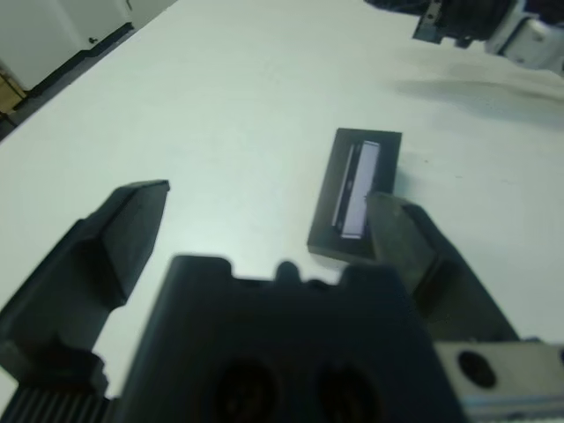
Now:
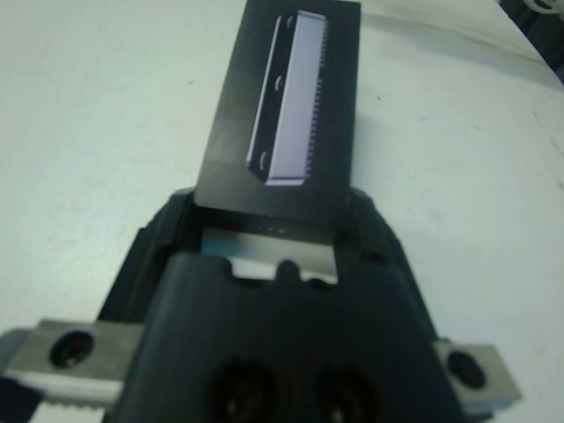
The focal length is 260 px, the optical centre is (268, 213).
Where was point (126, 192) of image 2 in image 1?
[268, 237]
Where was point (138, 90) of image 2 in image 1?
[266, 171]
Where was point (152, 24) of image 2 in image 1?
[267, 116]
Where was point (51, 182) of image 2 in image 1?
[233, 231]
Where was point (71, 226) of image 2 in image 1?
[246, 255]
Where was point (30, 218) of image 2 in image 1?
[227, 250]
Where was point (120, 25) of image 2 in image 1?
[248, 120]
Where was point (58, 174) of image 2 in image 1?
[235, 227]
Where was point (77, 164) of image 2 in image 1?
[242, 221]
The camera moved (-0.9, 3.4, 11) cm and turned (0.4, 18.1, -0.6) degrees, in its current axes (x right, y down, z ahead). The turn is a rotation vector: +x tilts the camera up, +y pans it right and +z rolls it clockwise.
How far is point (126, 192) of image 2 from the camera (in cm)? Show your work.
Match in image 1: (268, 237)
Lens distortion: small
With the camera's turn undone = (268, 237) rotated by (-0.4, -18.1, 0.6) degrees = (183, 240)
Parallax in x = 183 - 126 = 57 px
Pixels from centre = 183 - 268 = -85 px
Depth = (focal length * move right - pixels from centre * move ahead) / parallax = (260 * (-0.9) - (-85) * 11) / 57 = (-234 - (-935)) / 57 = 701 / 57 = 12.3 cm
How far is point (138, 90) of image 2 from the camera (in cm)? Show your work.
Match in image 1: (266, 171)
Lens distortion: small
With the camera's turn undone = (266, 171) rotated by (-0.4, -18.1, 0.6) degrees = (181, 170)
Parallax in y = 170 - 90 = 80 px
Pixels from centre = 170 - 213 = -43 px
Depth = (focal length * move down - pixels from centre * move ahead) / parallax = (260 * 3.4 - (-43) * 11) / 80 = (884 - (-473)) / 80 = 1357 / 80 = 17.0 cm
